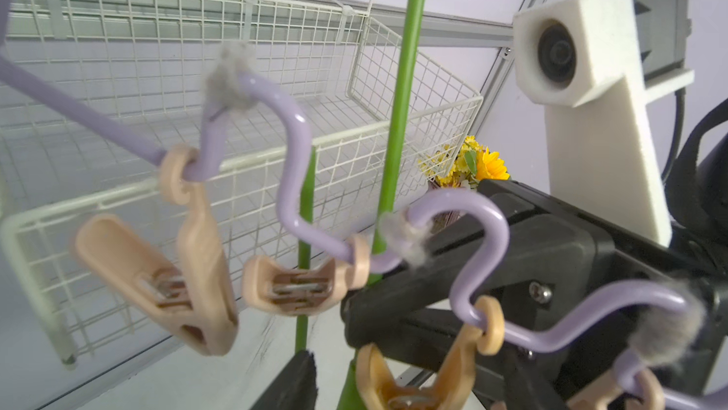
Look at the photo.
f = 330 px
In an unmirrored copy of the camera image, which side of the beige clothespin located at (321,287) would the peach clothespin located at (184,297) appear on: right or left?
Left
From the camera's view, the space between the beige clothespin located at (321,287) and the peach clothespin located at (184,297) lies on which side of the beige clothespin located at (321,287), left or right?
Left
